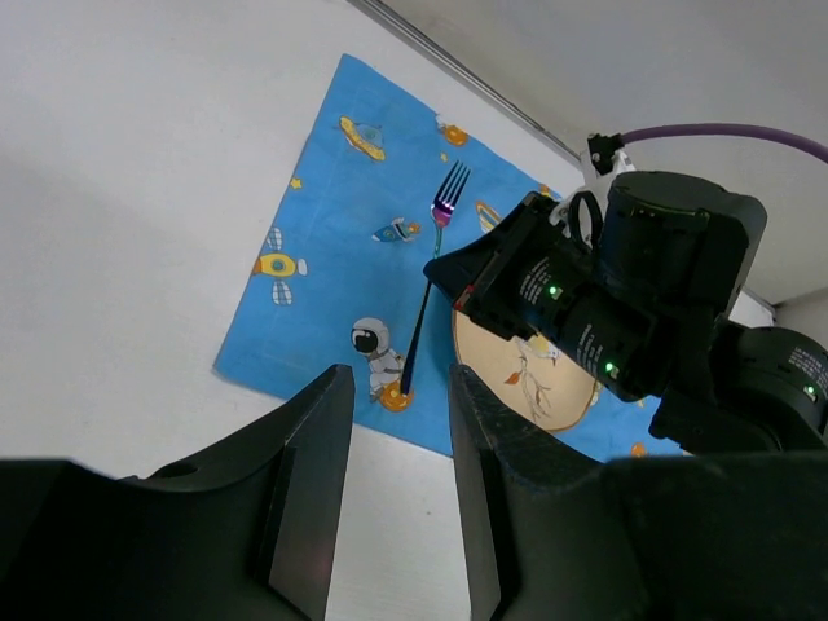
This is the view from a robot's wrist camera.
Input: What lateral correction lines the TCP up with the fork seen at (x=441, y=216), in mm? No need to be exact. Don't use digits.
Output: right by thirty-two millimetres
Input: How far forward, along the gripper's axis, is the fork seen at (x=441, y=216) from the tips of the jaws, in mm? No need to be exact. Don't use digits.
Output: three hundred twenty-seven millimetres
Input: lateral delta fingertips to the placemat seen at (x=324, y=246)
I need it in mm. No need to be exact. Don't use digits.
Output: left by seventy-four millimetres
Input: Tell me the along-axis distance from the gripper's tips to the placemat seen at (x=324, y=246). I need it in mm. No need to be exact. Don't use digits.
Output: two hundred forty-two millimetres
